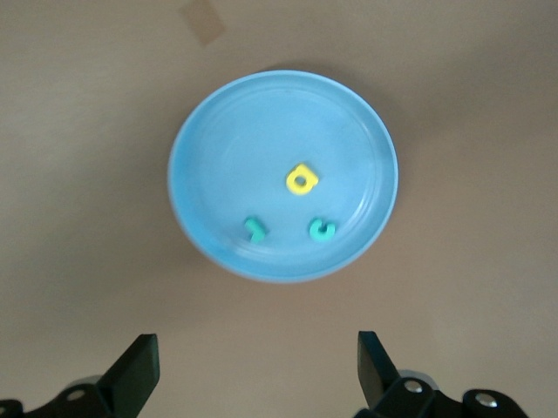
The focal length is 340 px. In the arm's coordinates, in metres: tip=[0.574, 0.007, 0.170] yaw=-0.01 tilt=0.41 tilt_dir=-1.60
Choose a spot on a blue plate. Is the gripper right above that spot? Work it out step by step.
Blue plate: pixel (283, 163)
Spot straight below the gripper: (271, 191)
Offset right in the image ≈ 0.012 m
Offset up in the image ≈ 0.027 m
Image right, in the arm's axes = (cos(yaw), sin(yaw)) = (cos(-0.01), sin(-0.01)) = (1.000, -0.010)
Image up, in the arm's axes = (-sin(yaw), cos(yaw)) = (0.010, 1.000)
Move = offset right · image right + offset up · image up = 0.012 · (1.000, -0.010) + 0.027 · (0.010, 1.000) = (0.012, 0.027) m
Goal = tip + move = (0.574, 0.007) + (0.012, 0.027) = (0.586, 0.034) m
Length of the move = √(0.012² + 0.027²) = 0.030 m
Lined up (within 0.02 m)? 0.030 ≥ 0.02, so no
